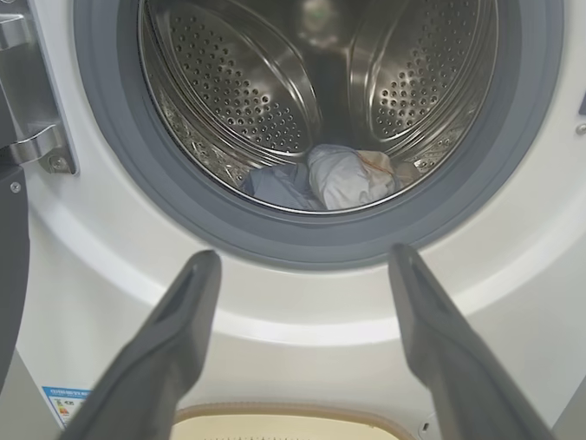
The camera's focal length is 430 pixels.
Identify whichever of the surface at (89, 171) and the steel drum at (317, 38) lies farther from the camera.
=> steel drum at (317, 38)
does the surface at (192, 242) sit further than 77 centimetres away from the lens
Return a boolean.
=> False
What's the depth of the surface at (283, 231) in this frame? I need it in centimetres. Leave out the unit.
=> 37.5
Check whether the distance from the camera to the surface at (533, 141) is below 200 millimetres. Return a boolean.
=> False
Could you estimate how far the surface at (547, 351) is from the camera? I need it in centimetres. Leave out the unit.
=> 39.1
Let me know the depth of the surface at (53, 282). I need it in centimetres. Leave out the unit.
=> 37.0
